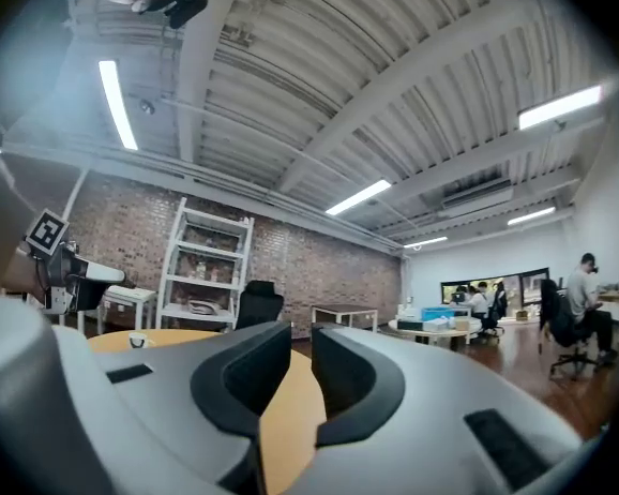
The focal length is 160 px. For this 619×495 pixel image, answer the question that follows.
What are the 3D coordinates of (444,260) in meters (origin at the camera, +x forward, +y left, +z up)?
(3.966, -3.911, -0.395)

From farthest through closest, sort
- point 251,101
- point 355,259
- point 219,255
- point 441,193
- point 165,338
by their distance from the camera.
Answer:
1. point 355,259
2. point 441,193
3. point 219,255
4. point 251,101
5. point 165,338

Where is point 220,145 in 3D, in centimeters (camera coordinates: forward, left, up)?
(196.3, 130.3, 151.0)

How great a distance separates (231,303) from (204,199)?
180.2 cm

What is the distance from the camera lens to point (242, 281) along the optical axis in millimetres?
1968

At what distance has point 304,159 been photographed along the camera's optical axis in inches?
79.11

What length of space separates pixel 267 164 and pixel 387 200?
7.169 ft

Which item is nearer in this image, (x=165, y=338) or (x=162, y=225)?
(x=165, y=338)

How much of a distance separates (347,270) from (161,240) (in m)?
3.835

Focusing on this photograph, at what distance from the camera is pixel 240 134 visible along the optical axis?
1.812 metres

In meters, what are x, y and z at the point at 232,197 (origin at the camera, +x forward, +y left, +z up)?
(2.671, 1.367, 0.895)

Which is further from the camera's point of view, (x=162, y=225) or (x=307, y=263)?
(x=307, y=263)

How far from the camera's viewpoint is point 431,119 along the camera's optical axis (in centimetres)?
135.7

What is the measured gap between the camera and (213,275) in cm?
183.0

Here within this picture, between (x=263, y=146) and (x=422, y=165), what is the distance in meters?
2.408

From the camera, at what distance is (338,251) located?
3.909m

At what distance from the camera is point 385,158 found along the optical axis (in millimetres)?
2099

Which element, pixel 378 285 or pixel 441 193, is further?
pixel 378 285

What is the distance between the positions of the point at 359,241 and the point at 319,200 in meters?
1.708

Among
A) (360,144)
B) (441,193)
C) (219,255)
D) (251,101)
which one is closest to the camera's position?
(251,101)

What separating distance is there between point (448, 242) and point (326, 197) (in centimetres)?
356.7

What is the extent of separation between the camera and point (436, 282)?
4093mm

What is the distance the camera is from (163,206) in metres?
2.009
